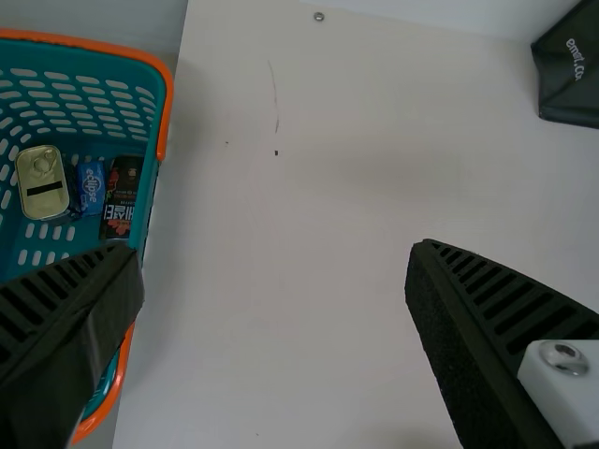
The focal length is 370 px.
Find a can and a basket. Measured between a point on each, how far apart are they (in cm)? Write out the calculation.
Can: pixel (42, 182), depth ≈ 47.1 cm
Basket: pixel (162, 103), depth ≈ 35.6 cm
Difference across the image ≈ 21.1 cm
Depth difference = 47.1 − 35.6 = 11.5 cm
Distance = √(difference across the image² + depth difference²) = √(21.1² + 11.5²) = 24.0 cm
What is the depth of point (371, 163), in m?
0.45
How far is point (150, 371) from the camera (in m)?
0.35
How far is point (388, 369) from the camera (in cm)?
38.5
